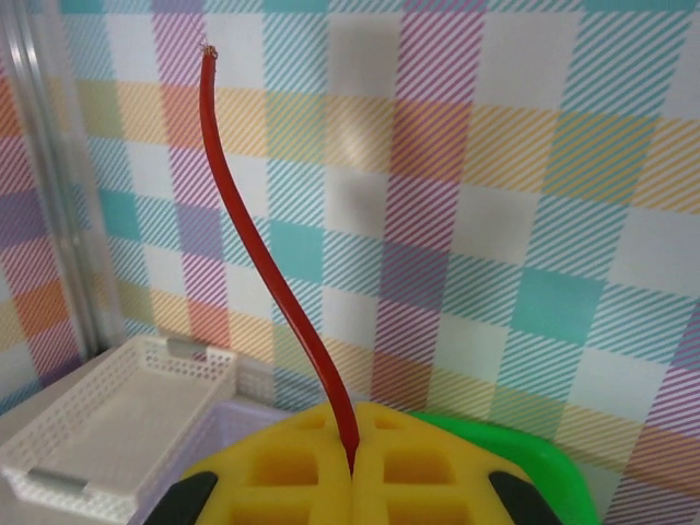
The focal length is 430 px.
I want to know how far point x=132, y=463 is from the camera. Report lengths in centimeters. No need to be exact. 63 cm.
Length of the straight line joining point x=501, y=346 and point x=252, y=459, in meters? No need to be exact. 0.54 m.
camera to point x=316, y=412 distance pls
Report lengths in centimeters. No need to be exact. 9 cm.
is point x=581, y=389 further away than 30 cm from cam Yes.
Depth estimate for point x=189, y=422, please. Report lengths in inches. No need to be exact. 24 in.
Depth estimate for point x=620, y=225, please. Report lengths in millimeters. 452 mm.
